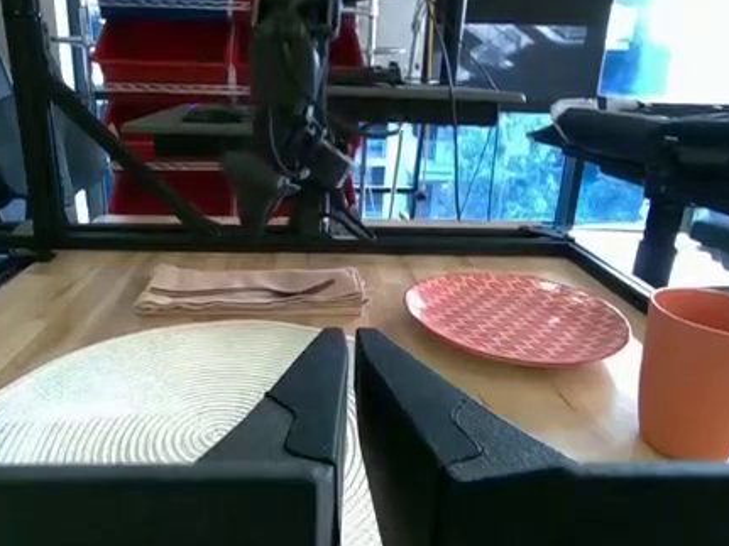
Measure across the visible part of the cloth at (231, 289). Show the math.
True size: about 24.0 cm
Endpoints: (144, 289), (364, 291)
Size in pixels = sqrt((364 - 144)^2 + (291 - 289)^2) = 220 px
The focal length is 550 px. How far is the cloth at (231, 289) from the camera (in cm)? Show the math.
Distance from the camera = focal length * true size / size in pixels = 550 * 24.0 / 220 = 60.0 cm
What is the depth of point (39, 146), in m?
0.73
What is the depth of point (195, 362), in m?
0.47
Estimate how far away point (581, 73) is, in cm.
333.5
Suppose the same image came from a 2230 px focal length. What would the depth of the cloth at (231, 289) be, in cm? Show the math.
Distance from the camera = focal length * true size / size in pixels = 2230 * 24.0 / 220 = 243.3 cm
